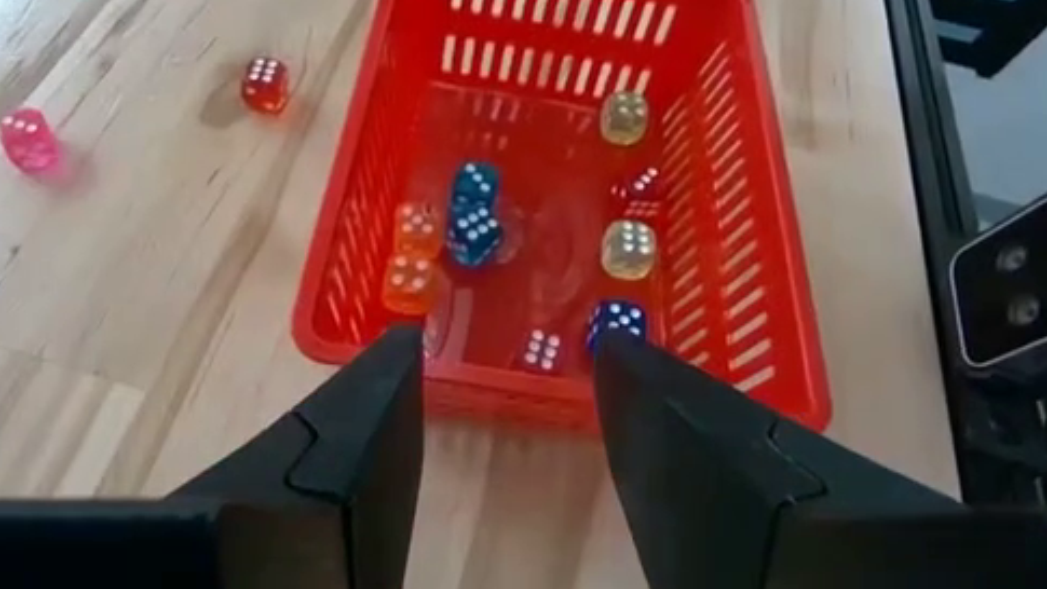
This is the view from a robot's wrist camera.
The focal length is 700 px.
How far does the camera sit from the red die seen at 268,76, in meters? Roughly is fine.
About 0.24m
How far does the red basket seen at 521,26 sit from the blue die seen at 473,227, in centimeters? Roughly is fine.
About 8cm
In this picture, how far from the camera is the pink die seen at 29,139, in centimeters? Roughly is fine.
About 22cm
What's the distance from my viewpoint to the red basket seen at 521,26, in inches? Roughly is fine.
About 10in
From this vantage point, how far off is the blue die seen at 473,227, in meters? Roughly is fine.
About 0.21m
